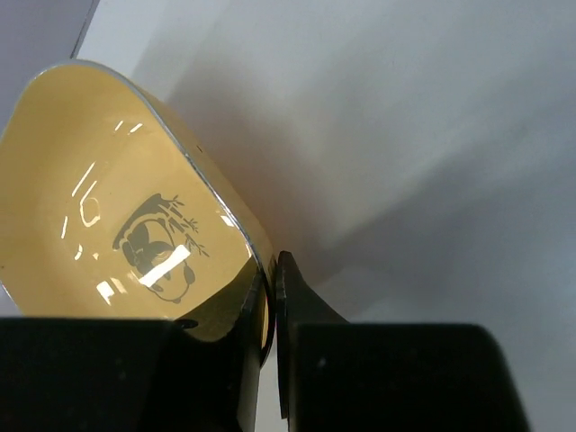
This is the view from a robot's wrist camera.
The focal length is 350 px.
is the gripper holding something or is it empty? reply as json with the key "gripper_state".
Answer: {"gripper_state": "holding something"}
Next: the surface at (x=424, y=215) or the yellow plate at (x=118, y=207), which is closer to the camera? Use a full sentence.
Answer: Comparing the surface at (x=424, y=215) and the yellow plate at (x=118, y=207), the smaller distance from the camera belongs to the surface at (x=424, y=215).
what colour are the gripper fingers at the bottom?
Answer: black
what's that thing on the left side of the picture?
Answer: it's a shallow, shiny dish, like a plate or bowl, with a little printed drawing on it.
